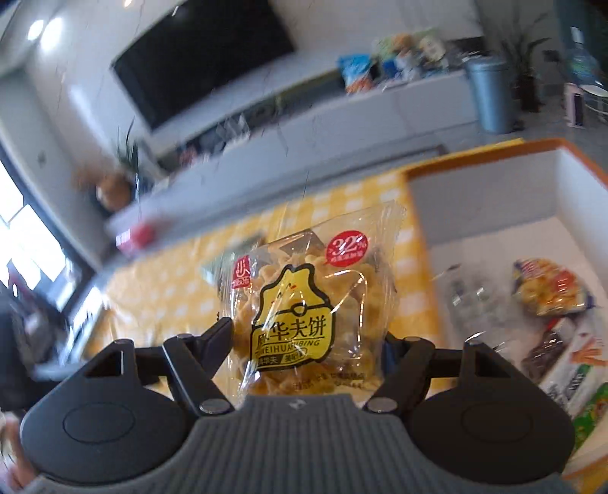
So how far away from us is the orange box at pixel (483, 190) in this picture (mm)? Around 259 mm
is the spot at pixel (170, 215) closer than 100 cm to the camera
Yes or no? No
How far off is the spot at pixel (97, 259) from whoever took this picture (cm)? Around 229.6 cm
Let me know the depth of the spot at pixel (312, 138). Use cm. Around 150.3 cm
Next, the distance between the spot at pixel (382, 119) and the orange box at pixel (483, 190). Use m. Around 1.313 m
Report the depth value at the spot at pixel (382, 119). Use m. Around 1.366 m
